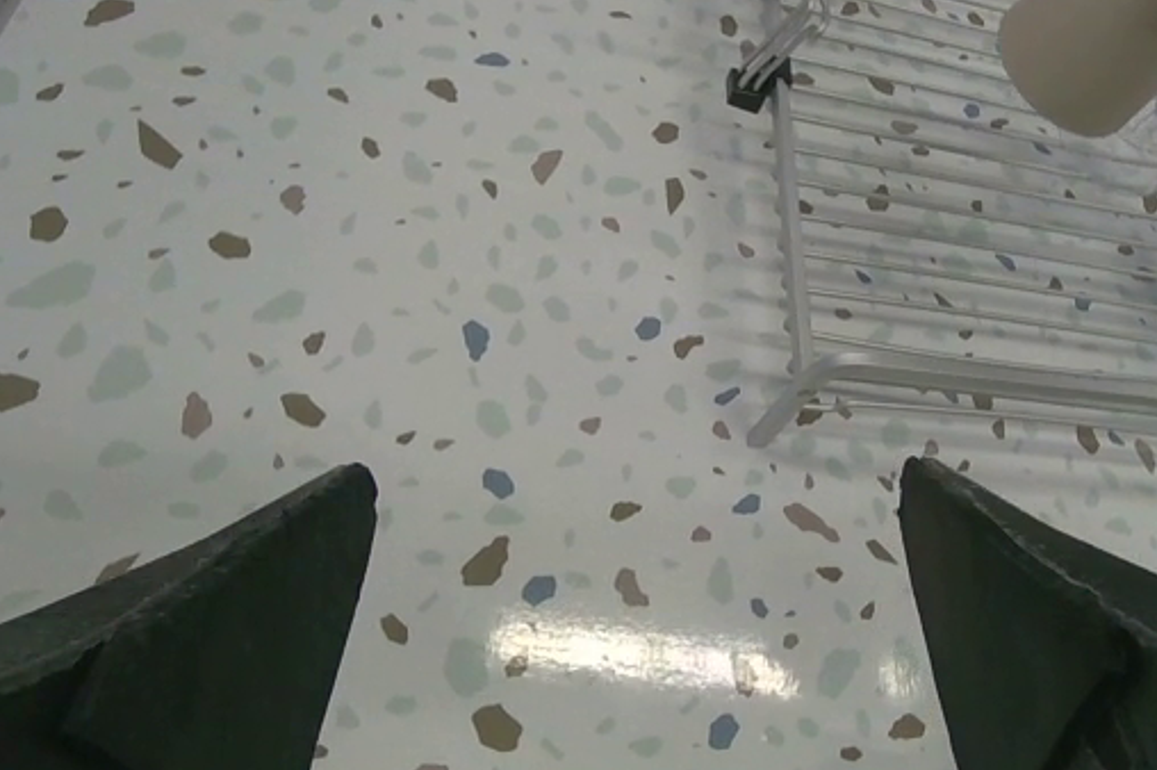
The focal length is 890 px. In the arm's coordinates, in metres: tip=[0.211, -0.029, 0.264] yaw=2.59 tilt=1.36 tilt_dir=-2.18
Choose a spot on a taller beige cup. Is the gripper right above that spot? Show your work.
Taller beige cup: at (1137, 7)
Where the gripper would land: (491, 683)
Gap right in the picture ~ 0.238 m
Gap up in the picture ~ 0.265 m
Picture right, in the arm's axes = (cos(yaw), sin(yaw)) = (cos(2.59), sin(2.59)) = (-0.852, 0.524)
Picture up, in the arm's axes = (-sin(yaw), cos(yaw)) = (-0.524, -0.852)
Move = gap right * picture right + gap up * picture up = 0.238 * (-0.852, 0.524) + 0.265 * (-0.524, -0.852) = (-0.342, -0.101) m
Goal = tip + move = (0.211, -0.029) + (-0.342, -0.101) = (-0.131, -0.130) m
Distance to move = sqrt((-0.342)**2 + (-0.101)**2) = 0.357 m
Lined up (within 0.02 m)? 0.357 >= 0.02, so no
